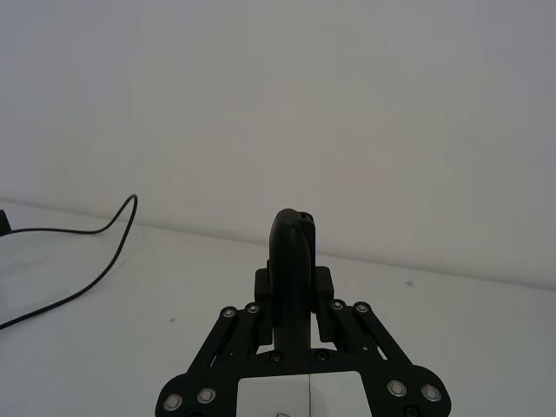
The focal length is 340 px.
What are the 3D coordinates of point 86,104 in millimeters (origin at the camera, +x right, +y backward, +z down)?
(-290, -507, -156)

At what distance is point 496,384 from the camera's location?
29.4 cm

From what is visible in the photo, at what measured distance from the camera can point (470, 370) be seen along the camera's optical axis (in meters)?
0.307

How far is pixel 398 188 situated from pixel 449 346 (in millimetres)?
196

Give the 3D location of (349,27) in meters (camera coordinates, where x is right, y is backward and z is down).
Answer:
(0.078, -0.380, -0.203)

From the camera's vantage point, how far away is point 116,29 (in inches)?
17.57

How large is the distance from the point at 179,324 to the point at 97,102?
1.181 feet

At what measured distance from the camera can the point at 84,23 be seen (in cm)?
45.4

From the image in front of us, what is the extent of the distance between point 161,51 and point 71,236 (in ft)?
0.945

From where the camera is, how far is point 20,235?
48.5 cm

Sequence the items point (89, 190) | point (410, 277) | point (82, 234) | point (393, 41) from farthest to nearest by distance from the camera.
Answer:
1. point (89, 190)
2. point (82, 234)
3. point (410, 277)
4. point (393, 41)

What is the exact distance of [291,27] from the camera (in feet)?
1.292

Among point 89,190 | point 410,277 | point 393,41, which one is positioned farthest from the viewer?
point 89,190

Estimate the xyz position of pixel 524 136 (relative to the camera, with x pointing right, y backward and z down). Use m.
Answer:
(0.275, -0.380, -0.081)

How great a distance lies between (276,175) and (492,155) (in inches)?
10.47

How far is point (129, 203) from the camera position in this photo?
1.831 ft

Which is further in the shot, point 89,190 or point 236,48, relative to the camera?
point 89,190

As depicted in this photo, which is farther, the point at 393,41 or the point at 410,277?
the point at 410,277

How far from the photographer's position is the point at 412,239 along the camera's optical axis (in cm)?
46.6

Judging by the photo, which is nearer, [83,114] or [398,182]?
[398,182]

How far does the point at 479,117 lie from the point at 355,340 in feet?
1.176

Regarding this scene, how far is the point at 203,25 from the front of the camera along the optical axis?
0.417m

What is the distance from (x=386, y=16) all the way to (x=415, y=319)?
32.8cm
